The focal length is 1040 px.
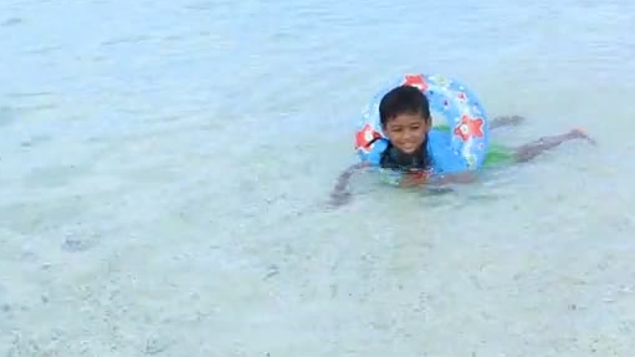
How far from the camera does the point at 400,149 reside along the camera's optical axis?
16.4 feet

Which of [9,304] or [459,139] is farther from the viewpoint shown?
[459,139]

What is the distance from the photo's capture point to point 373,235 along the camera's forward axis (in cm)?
445

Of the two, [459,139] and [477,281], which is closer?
[477,281]

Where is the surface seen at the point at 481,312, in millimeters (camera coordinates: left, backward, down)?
(-588, -3738, 481)

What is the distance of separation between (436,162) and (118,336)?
1993 millimetres

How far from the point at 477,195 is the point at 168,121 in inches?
77.6

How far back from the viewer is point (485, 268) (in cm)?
409

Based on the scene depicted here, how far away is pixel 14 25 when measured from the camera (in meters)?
8.33

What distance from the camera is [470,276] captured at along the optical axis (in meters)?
4.02

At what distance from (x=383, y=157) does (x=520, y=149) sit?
0.73 metres

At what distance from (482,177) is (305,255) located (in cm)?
119

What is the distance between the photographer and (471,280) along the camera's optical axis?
3.99 metres

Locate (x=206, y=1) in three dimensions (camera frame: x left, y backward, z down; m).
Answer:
(0.95, -8.93, -1.52)

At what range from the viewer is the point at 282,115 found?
6020 millimetres

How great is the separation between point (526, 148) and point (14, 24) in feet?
15.8

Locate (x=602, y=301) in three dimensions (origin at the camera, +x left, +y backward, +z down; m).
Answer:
(-1.03, -3.77, 0.44)

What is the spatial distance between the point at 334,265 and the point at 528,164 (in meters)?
1.44

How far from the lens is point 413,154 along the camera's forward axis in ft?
16.5

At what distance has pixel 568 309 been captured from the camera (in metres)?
3.74
